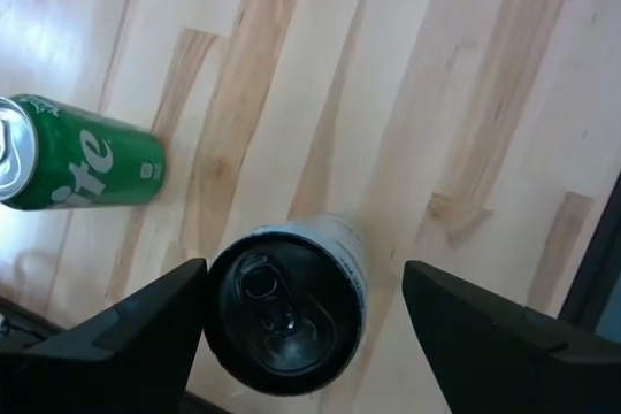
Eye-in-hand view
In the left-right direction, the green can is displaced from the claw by 12.6 cm left.
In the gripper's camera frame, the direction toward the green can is up.
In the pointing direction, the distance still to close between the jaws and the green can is 9.4 cm.
